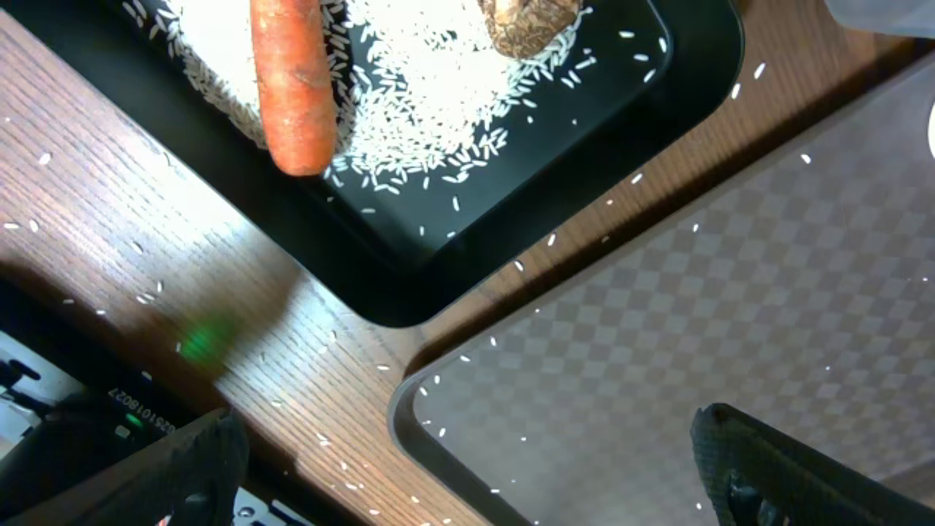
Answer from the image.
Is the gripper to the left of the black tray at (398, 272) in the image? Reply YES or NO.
NO
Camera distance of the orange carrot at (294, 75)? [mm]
175
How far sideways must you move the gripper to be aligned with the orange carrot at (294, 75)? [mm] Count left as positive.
65
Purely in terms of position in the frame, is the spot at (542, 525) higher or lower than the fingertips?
lower
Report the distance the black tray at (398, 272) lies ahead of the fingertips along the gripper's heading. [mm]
145
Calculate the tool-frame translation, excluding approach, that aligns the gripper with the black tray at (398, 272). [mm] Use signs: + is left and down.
[37, 38]
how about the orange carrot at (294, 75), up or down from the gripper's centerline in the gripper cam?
up
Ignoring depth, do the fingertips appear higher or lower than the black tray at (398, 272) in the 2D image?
lower
